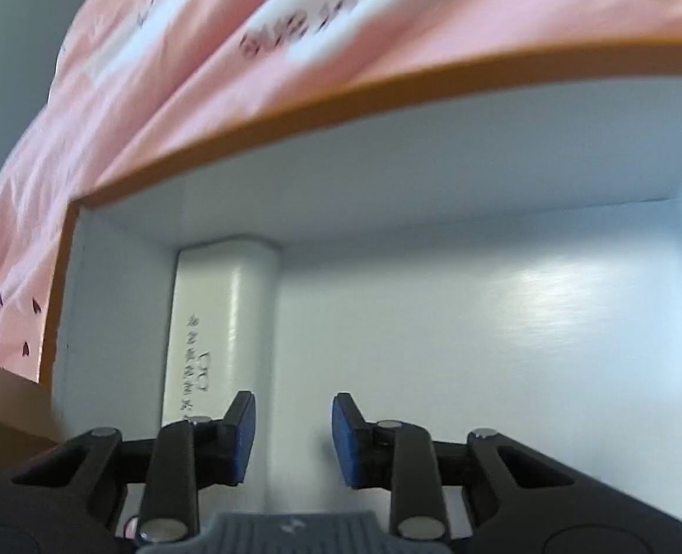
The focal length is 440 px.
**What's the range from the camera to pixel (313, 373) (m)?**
I'd say 0.231 meters.

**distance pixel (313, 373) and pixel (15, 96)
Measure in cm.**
It's about 146.2 centimeters.

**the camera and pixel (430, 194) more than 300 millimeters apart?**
No

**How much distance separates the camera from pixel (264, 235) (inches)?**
It's roughly 9.4 inches from the lens.

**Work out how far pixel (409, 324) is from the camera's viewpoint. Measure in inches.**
It's roughly 8.5 inches from the lens.

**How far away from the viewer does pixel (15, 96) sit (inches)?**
Pixel (15, 96) sits about 41.2 inches away.

